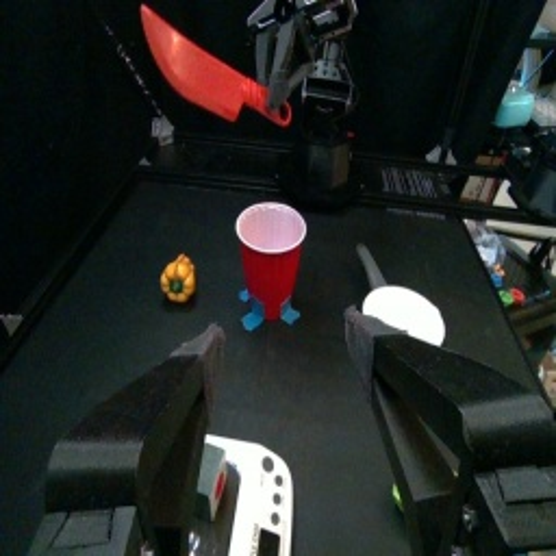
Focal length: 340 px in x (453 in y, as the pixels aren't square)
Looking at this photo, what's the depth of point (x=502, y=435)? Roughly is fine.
0.07 m
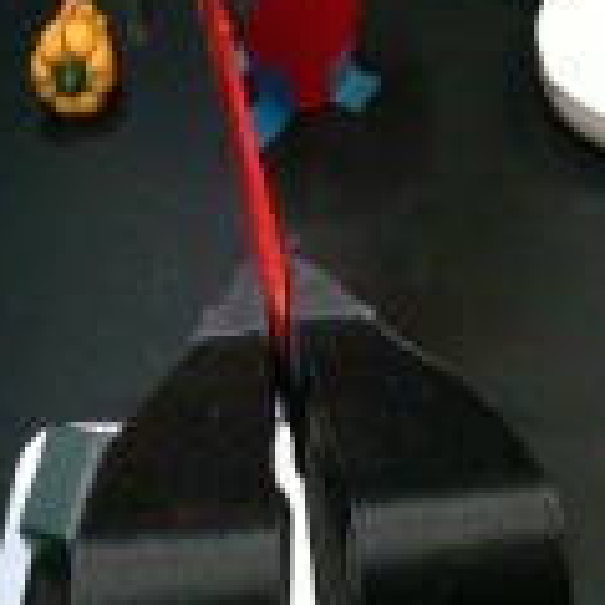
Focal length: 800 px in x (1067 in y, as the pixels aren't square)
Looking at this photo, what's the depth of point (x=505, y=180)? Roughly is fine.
0.49 m
